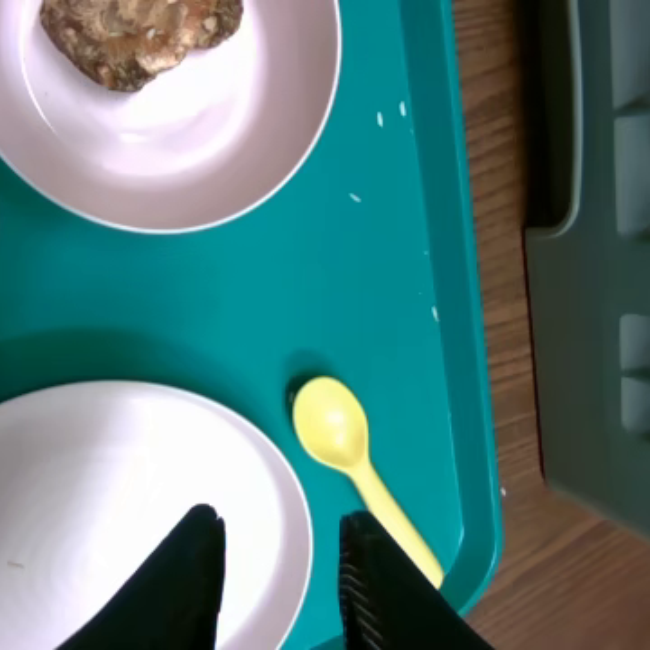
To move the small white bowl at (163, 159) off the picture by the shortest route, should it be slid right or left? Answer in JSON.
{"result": "left"}

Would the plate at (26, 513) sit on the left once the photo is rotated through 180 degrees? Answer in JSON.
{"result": "no"}

